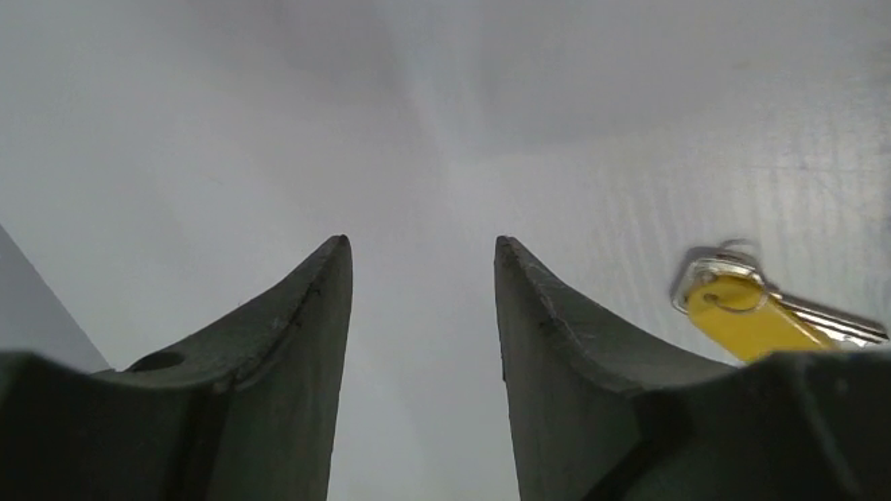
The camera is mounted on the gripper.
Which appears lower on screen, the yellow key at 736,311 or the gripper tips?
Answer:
The yellow key at 736,311 is lower in the photo.
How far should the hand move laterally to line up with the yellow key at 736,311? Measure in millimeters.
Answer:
Just about 89 mm right.
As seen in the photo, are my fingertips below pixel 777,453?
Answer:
No.
